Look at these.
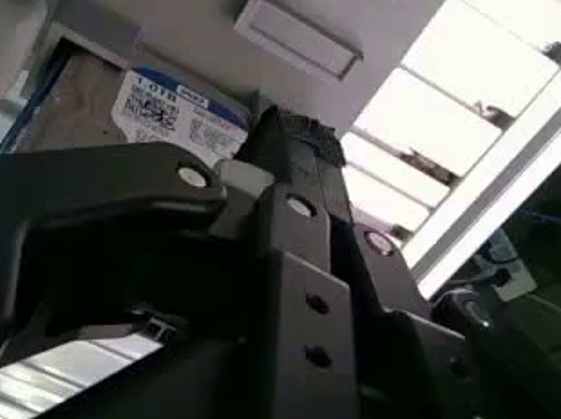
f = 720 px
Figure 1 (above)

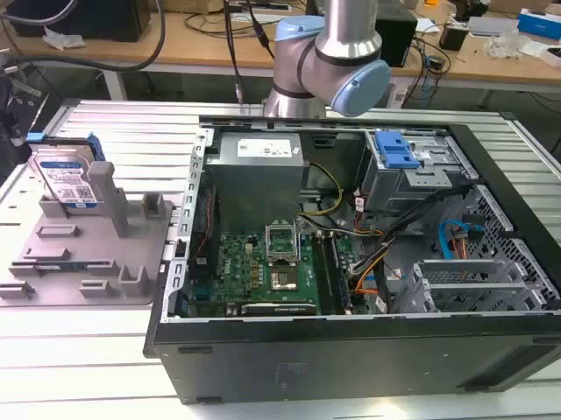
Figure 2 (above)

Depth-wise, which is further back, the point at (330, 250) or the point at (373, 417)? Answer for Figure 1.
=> the point at (330, 250)
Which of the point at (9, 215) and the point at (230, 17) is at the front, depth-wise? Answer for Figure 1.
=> the point at (9, 215)
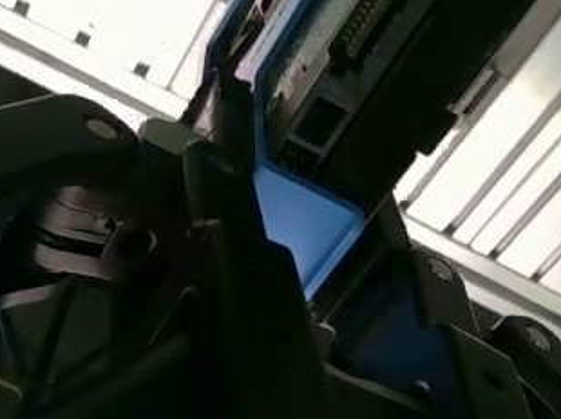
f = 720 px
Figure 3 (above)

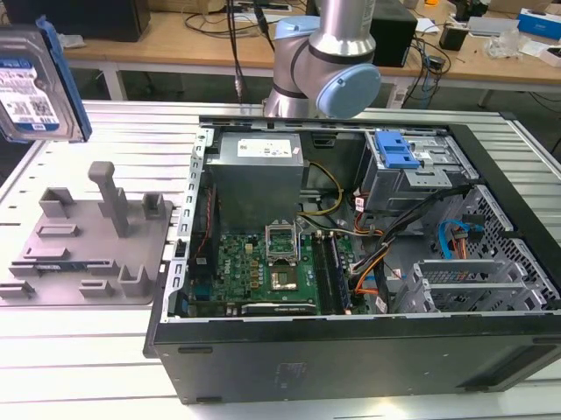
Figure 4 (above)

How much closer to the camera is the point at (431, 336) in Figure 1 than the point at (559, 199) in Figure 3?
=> 400 millimetres
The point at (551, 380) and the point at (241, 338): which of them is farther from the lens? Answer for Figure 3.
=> the point at (551, 380)
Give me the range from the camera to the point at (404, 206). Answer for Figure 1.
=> 381 millimetres
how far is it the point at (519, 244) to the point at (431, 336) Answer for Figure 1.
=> 1346 millimetres
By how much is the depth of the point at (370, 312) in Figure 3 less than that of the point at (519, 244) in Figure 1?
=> 1247 millimetres
